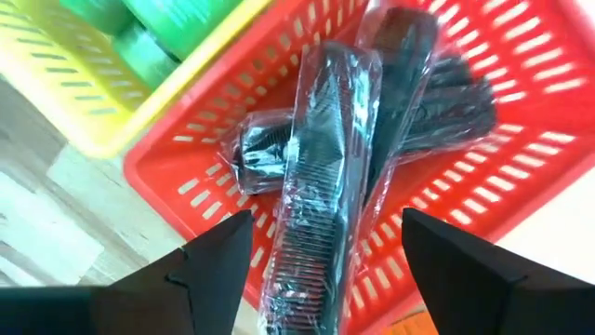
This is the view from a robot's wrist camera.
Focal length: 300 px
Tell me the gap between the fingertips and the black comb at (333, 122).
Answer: Approximately 1.4 inches.
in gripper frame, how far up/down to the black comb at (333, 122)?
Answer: Up 1.4 inches.
